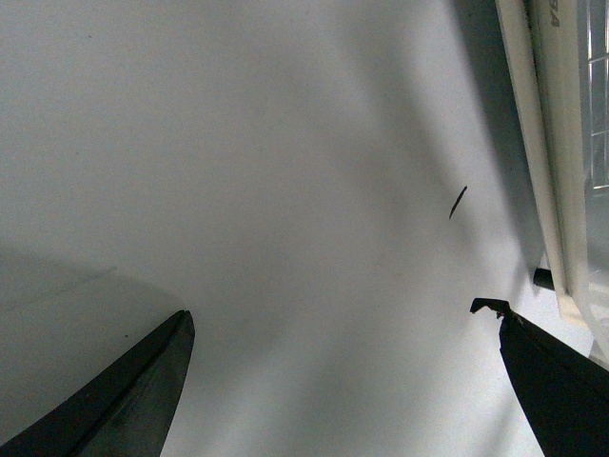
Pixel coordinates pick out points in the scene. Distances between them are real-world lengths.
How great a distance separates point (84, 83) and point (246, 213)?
0.048 metres

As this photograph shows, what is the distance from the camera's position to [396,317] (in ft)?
0.562

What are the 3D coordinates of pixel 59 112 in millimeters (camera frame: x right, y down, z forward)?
(-47, -23, 72)

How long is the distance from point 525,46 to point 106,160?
0.140 meters

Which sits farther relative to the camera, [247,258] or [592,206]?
[592,206]

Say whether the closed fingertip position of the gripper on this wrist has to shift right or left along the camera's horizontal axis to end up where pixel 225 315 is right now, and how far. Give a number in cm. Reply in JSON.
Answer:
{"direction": "left", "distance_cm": 3.1}

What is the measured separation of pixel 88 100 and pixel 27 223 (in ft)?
0.087

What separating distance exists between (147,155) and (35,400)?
0.186ft

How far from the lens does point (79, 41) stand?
0.072 meters

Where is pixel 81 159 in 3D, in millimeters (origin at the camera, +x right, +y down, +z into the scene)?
(-45, -15, 76)

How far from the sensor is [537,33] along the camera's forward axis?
0.128 m

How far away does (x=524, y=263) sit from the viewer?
282mm

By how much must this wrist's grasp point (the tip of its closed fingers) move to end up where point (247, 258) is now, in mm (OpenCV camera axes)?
(-25, -14, 7)

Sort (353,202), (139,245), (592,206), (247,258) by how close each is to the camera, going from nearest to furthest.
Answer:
(139,245)
(247,258)
(353,202)
(592,206)

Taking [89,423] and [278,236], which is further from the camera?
[278,236]

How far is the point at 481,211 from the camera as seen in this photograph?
211 mm

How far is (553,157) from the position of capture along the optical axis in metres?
0.168

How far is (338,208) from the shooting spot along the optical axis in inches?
5.13

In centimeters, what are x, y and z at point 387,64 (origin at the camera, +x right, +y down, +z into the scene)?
(3.0, -6.0, 13.4)

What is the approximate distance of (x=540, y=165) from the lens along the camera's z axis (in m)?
0.171

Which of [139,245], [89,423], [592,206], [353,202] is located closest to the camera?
[89,423]

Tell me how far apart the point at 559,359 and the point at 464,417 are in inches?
8.31

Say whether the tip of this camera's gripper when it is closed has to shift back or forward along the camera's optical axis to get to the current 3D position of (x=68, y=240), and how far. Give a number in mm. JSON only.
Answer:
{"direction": "back", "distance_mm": 25}

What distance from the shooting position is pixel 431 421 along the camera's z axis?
22.0 centimetres

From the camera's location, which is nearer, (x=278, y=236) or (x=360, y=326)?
(x=278, y=236)

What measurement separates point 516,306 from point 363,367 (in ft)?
0.618

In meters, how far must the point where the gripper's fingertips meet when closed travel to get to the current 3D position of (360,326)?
0.055
